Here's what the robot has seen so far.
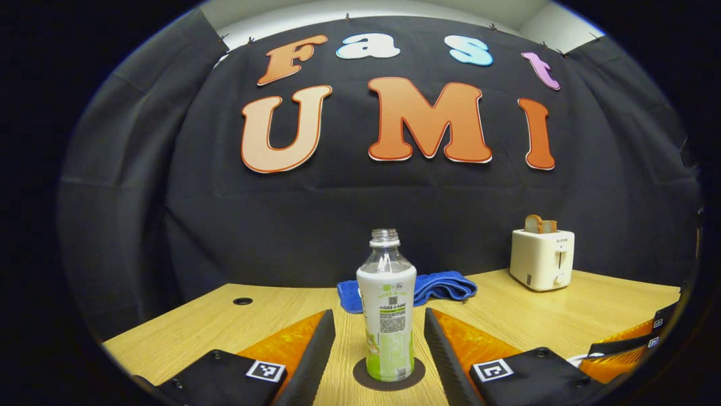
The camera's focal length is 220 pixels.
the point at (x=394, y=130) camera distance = 53 cm
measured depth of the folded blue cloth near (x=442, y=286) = 42 cm
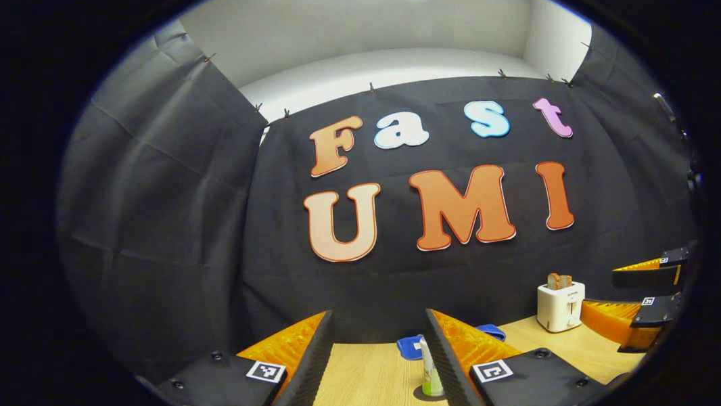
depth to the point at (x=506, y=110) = 77 cm
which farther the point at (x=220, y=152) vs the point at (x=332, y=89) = The point at (x=332, y=89)
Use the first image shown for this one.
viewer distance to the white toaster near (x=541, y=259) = 36 cm
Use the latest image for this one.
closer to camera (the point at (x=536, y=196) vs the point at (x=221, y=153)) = The point at (x=536, y=196)
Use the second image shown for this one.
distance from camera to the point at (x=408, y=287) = 64 cm
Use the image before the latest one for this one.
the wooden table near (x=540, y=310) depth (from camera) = 27 cm
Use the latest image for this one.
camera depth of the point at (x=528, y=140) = 67 cm
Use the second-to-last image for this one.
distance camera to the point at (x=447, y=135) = 52 cm
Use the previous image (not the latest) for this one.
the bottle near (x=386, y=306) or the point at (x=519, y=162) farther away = The point at (x=519, y=162)
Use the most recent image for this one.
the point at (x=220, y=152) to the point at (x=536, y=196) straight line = 136 cm
